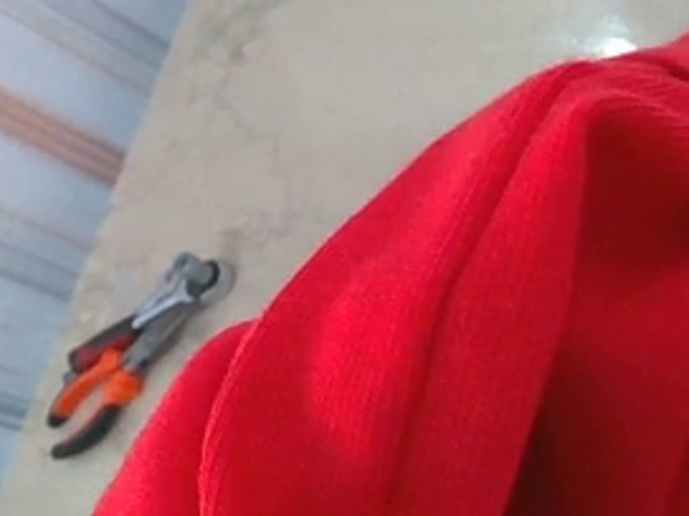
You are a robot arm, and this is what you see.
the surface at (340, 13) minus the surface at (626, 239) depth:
59.4 cm
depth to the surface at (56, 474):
70.9 cm
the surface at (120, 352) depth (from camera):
68.4 cm
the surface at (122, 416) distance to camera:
68.1 cm
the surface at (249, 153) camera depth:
69.4 cm
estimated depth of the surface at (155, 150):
76.8 cm
